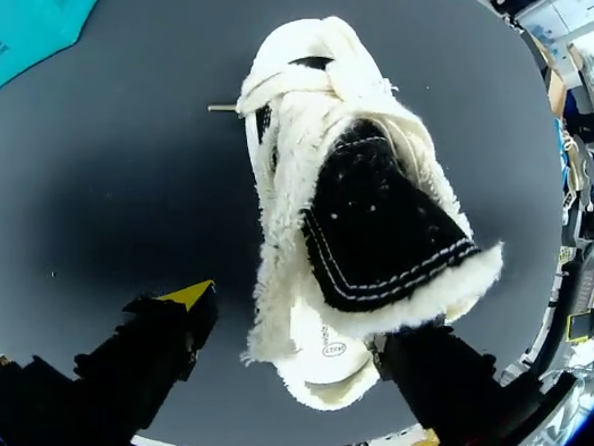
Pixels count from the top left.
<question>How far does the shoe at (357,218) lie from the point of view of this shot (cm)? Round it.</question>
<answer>It's roughly 6 cm from the lens.</answer>
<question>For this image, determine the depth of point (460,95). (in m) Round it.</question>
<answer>Depth: 0.18 m.</answer>
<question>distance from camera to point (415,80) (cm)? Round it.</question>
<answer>Close to 17 cm.</answer>
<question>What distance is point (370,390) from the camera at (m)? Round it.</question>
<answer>Maybe 0.19 m.</answer>
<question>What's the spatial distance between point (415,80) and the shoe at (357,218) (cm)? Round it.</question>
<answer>My estimate is 19 cm.</answer>
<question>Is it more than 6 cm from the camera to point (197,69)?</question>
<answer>yes</answer>
